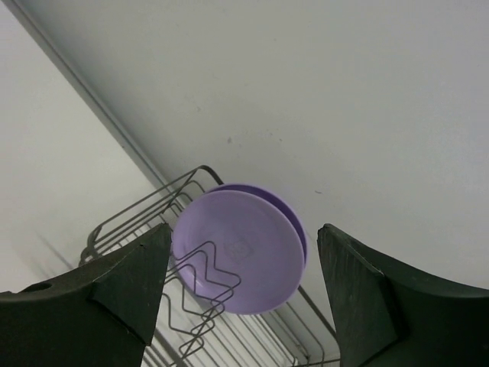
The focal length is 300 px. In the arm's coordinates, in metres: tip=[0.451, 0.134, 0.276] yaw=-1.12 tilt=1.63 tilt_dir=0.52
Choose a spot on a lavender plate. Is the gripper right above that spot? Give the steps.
Lavender plate: pixel (252, 241)
Going straight down, the gripper lands at: (29, 363)
Gap right in the picture ≈ 0.183 m
Gap up in the picture ≈ 0.175 m
Picture right, in the arm's axes = (cos(yaw), sin(yaw)) = (cos(-1.12), sin(-1.12)) = (0.436, -0.900)
Picture up, in the arm's axes = (-sin(yaw), cos(yaw)) = (0.900, 0.436)
Move = gap right × picture right + gap up × picture up = 0.183 × (0.436, -0.900) + 0.175 × (0.900, 0.436) = (0.237, -0.088) m
New position = tip + move = (0.451, 0.134) + (0.237, -0.088) = (0.688, 0.046) m
Length of the move = √(0.237² + (-0.088)²) = 0.253 m
Lined up (within 0.02 m)? 0.253 ≥ 0.02, so no
